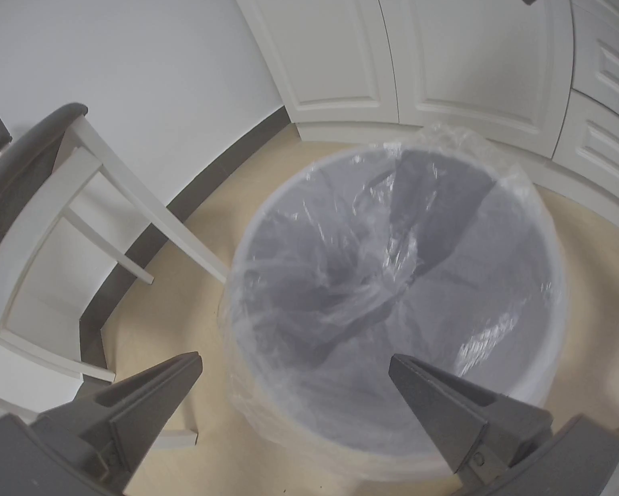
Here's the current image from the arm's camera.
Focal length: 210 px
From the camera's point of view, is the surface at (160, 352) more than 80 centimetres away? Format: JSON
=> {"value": false}
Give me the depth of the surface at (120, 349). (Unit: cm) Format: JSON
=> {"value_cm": 43.4}
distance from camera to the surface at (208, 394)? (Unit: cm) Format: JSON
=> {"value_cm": 31.5}
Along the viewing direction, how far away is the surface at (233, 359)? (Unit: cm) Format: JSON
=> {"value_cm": 11.7}
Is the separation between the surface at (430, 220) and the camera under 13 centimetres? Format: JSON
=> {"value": false}
